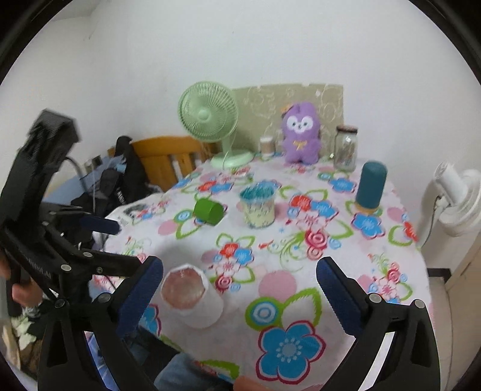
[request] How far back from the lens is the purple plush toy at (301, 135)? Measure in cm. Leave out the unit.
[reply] 57.2
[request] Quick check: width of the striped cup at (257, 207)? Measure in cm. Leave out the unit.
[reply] 6.5
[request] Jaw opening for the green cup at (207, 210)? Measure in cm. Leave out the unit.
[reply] 6.8
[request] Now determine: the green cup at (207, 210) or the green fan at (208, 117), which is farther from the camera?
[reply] green fan
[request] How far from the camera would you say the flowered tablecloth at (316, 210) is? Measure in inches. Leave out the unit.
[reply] 15.5
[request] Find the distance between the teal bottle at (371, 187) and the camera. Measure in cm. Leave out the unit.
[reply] 32.3
